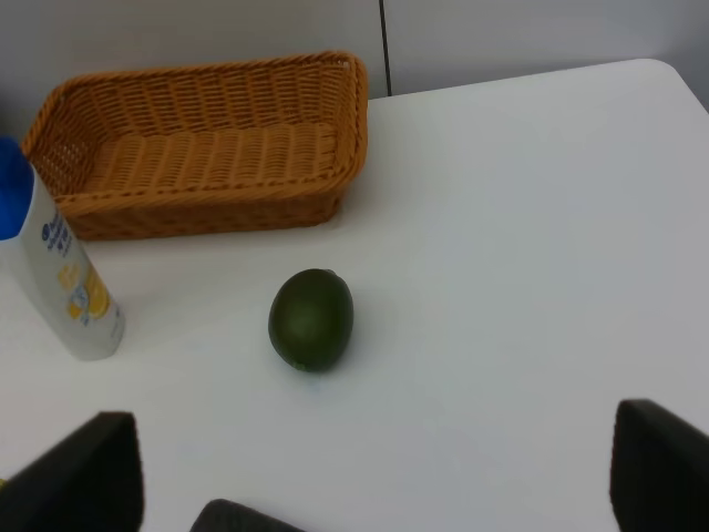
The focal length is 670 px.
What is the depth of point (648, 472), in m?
0.11
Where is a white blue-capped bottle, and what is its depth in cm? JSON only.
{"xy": [61, 277], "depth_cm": 42.2}
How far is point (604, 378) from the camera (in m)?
0.43
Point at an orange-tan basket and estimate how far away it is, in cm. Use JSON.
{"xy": [209, 145], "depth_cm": 63.8}
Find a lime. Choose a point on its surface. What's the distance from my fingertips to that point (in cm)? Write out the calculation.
Where the fingertips would meet: pixel (370, 435), depth ≈ 12.0 cm
Lime: pixel (312, 319), depth ≈ 43.0 cm
Ahead = object depth − fingertip depth = 43.0 − 12.0 = 31.0 cm
Right of the fingertips ≈ -3.1 cm
Down from the fingertips ≈ 0.4 cm
Straight-line distance = √(ahead² + right² + down²) = √(31.0² + (-3.1)² + 0.4²) = 31.2 cm
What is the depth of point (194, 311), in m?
0.51
